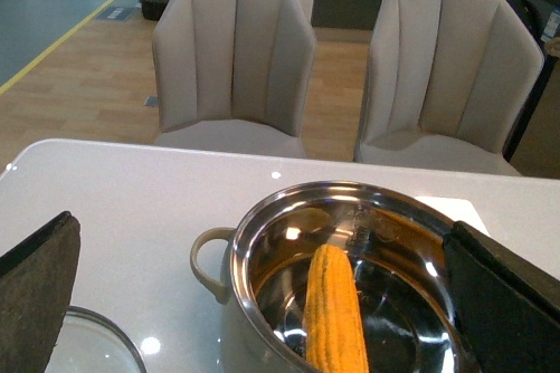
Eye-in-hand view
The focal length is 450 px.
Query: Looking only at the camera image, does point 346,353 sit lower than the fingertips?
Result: Yes.
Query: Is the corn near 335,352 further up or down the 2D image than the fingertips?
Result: Down.
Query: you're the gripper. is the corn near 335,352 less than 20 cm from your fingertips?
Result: No.
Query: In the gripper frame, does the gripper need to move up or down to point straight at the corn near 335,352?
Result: Down.
